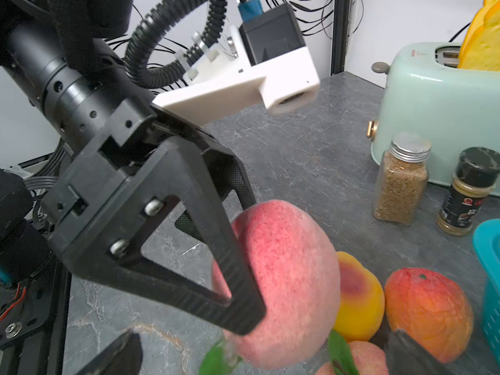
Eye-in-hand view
Which way should a virtual pan shift the view, left or right, so that the jar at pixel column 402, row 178 drifts toward the edge?
=> left
When listing objects in order starting from the image's left edge, does the ribbed metal lid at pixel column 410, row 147 come before or after the gripper?
=> after
